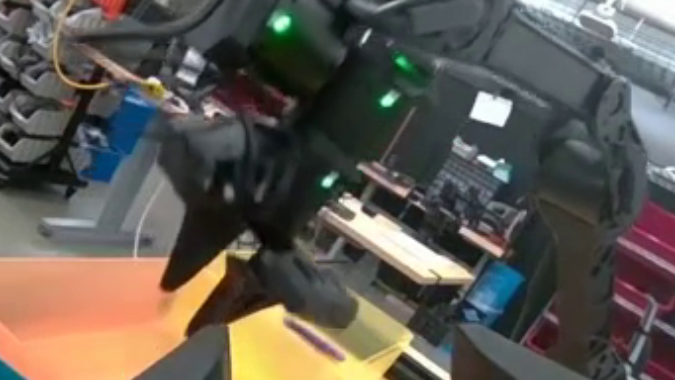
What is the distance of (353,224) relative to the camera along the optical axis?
218.4 cm

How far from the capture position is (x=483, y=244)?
454.4 cm

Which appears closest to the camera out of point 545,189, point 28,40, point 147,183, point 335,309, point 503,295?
point 335,309

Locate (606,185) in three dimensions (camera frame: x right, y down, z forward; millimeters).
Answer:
(208, -3, 517)

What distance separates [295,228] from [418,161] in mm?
4725

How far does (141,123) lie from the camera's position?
349.2cm

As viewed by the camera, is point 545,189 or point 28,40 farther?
point 28,40

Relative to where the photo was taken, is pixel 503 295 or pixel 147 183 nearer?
pixel 147 183

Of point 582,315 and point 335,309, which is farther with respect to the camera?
point 582,315

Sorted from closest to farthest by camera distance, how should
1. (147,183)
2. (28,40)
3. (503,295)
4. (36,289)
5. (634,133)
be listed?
(36,289), (634,133), (28,40), (147,183), (503,295)

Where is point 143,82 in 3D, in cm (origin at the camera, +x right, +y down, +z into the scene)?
(-76.0, -41.9, 249.3)

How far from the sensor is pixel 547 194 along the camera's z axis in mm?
562

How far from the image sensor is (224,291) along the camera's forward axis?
0.393 meters

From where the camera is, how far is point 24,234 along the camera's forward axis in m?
2.613

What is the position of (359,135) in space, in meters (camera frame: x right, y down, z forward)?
(0.012, -0.031, 0.382)

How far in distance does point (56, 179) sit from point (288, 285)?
315.9cm

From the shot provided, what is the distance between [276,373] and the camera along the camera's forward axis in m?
0.526

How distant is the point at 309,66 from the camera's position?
0.354 meters

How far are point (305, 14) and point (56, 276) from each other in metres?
0.261

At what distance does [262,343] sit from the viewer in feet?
1.742

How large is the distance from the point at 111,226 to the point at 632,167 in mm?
2878

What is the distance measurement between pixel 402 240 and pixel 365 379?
69.63 inches

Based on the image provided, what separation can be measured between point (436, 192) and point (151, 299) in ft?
14.541
